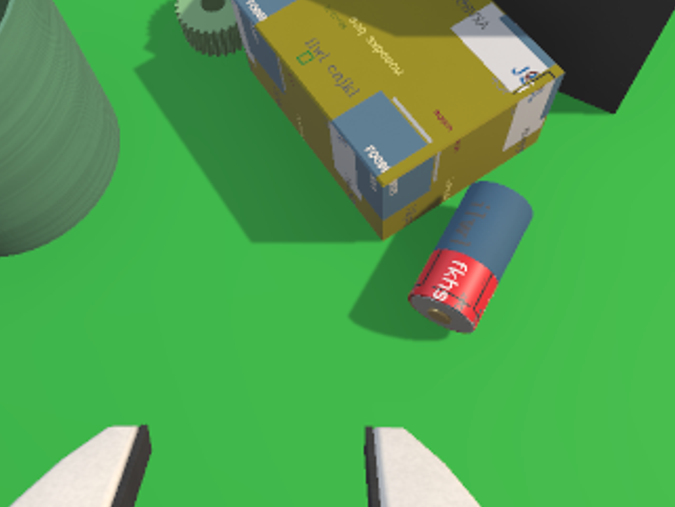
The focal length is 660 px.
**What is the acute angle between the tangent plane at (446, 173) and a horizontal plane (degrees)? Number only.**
90

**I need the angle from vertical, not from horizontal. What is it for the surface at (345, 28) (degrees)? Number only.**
90

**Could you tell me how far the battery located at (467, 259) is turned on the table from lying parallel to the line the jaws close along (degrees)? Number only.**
60

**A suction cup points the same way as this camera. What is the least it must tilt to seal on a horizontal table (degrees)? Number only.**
23

